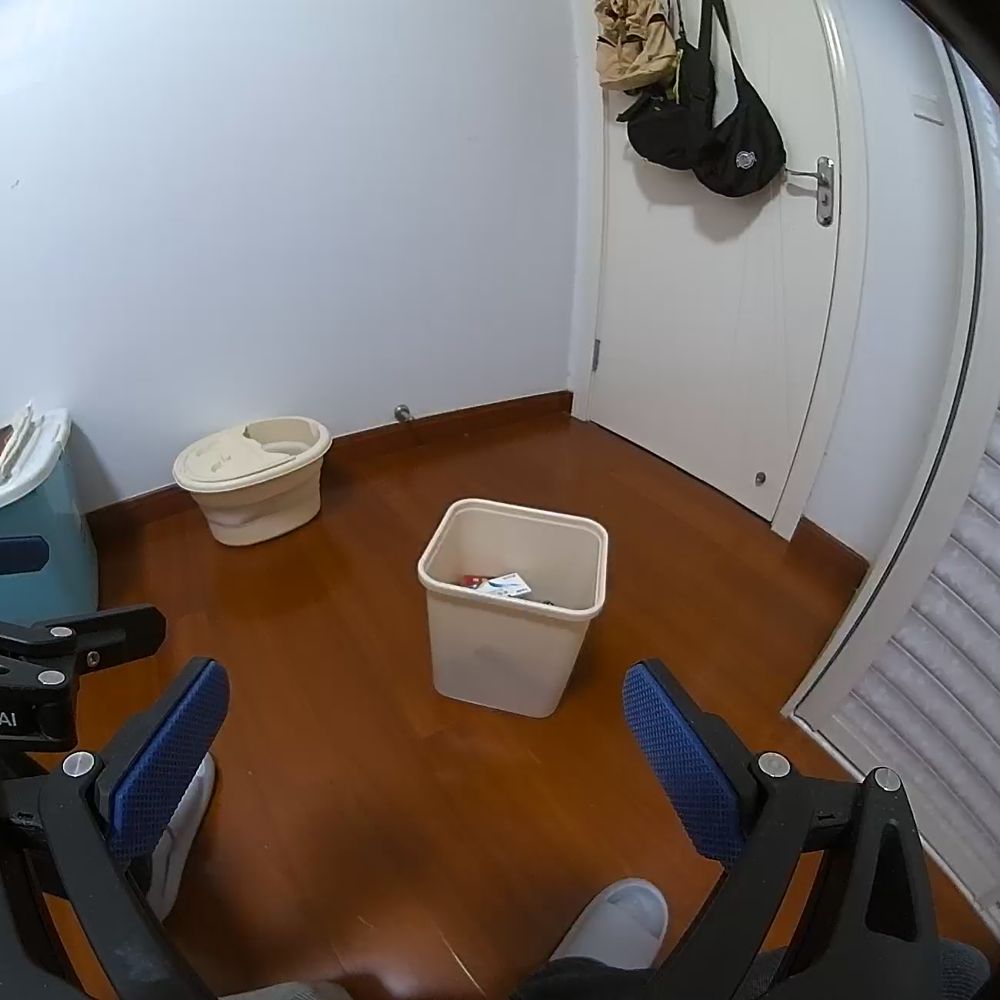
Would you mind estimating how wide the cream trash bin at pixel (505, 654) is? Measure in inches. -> 8.2 inches
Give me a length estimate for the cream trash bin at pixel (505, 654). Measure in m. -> 0.310 metres
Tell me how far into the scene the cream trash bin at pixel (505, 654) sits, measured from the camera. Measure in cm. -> 61.2 centimetres
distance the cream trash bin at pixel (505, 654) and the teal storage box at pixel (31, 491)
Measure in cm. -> 82.4 centimetres
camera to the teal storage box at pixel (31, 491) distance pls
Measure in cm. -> 59.6 centimetres
